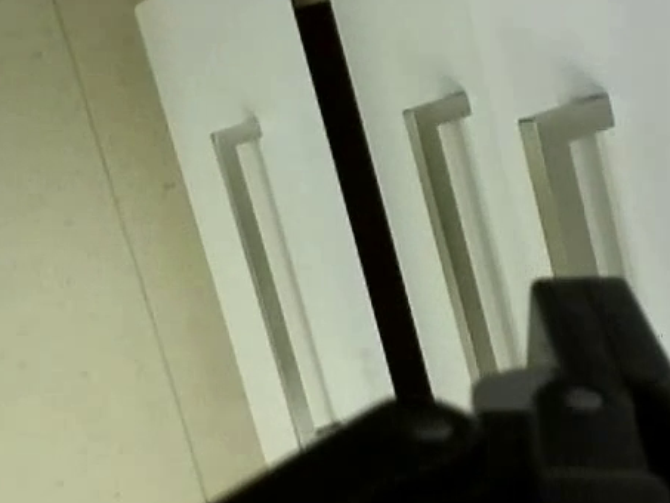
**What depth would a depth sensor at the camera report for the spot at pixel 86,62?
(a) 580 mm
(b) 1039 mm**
b

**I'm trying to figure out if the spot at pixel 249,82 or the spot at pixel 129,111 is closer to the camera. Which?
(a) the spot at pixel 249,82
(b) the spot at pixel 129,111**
a

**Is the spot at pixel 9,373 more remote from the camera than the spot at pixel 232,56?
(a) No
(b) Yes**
b

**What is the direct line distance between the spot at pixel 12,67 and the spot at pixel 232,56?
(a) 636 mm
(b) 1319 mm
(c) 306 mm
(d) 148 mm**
c

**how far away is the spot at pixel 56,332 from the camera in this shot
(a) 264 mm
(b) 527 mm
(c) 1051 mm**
c

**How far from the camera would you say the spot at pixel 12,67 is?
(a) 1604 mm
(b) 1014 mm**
b

